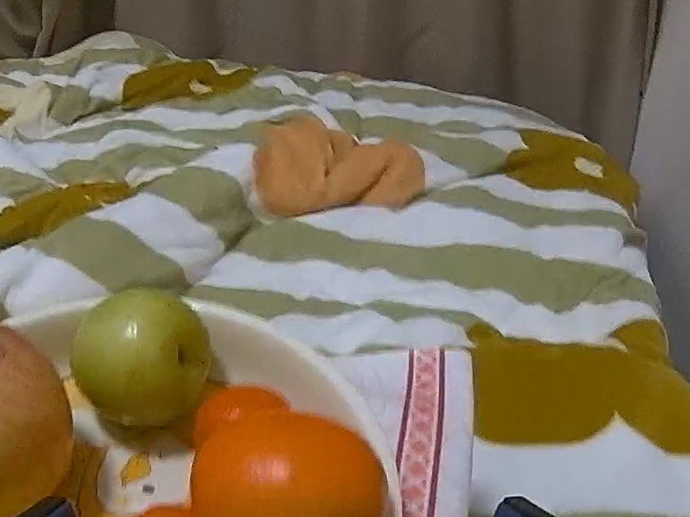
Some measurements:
Where along the depth axis is the green apple at [141, 350], counting from the camera? I need it in inches.
Its depth is about 9.4 inches.
How wide is the green apple at [141, 350], so I know how far to open the claw? I need it in inches.
Around 2.2 inches, I'd say.
